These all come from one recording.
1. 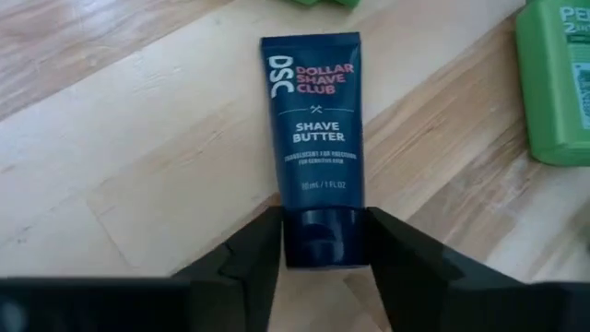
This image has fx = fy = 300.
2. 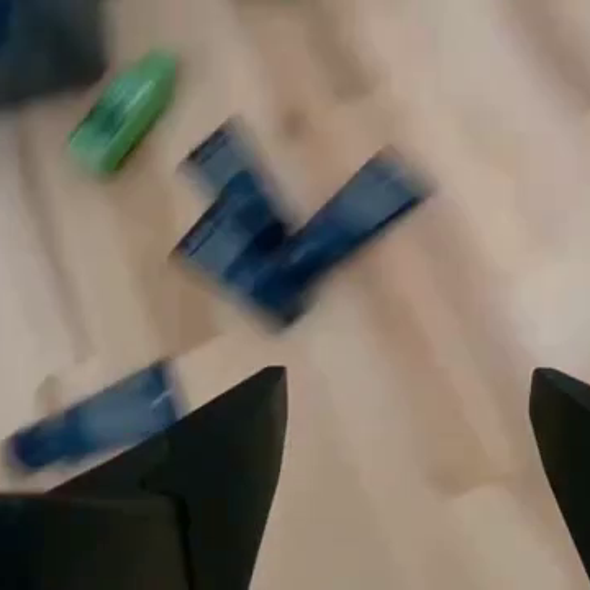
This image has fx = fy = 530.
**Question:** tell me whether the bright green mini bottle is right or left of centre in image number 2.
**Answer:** left

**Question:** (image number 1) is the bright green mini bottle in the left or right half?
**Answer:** right

